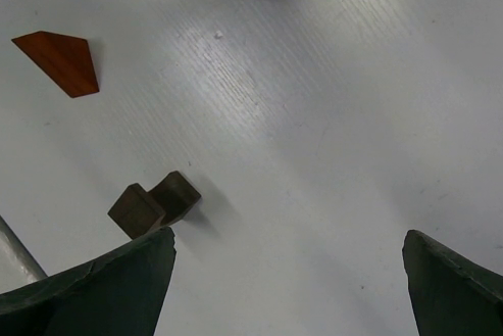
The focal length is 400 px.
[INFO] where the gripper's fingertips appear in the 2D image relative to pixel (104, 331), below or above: Above
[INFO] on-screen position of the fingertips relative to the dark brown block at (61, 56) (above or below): Below
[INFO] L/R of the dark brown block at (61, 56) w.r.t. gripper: Left
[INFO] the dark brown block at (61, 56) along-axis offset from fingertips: 0.181 m
